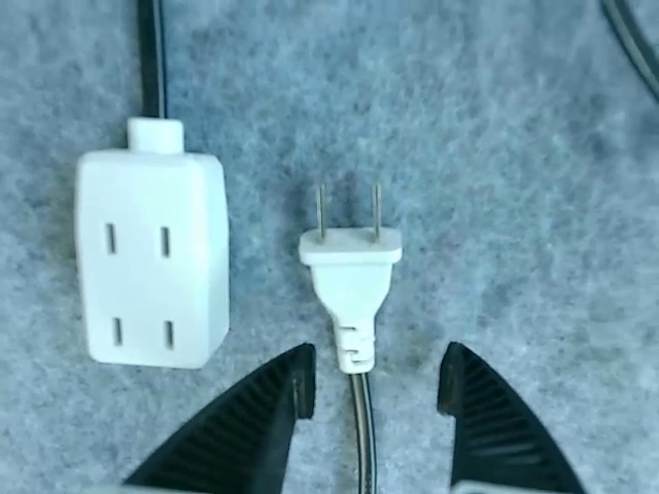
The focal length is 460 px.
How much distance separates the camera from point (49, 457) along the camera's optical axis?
179mm

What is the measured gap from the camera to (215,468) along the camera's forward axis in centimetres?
8.4

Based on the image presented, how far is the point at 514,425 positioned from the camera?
9.0 centimetres

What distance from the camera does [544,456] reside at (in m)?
0.083

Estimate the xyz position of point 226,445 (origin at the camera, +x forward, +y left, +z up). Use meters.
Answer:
(0.088, 0.022, -0.037)

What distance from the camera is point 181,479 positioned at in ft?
0.265

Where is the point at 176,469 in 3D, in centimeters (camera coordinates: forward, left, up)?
(8.2, 2.9, -3.9)

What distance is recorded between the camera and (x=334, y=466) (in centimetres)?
16.9

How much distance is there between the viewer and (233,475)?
0.083 meters

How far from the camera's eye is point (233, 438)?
9.0cm
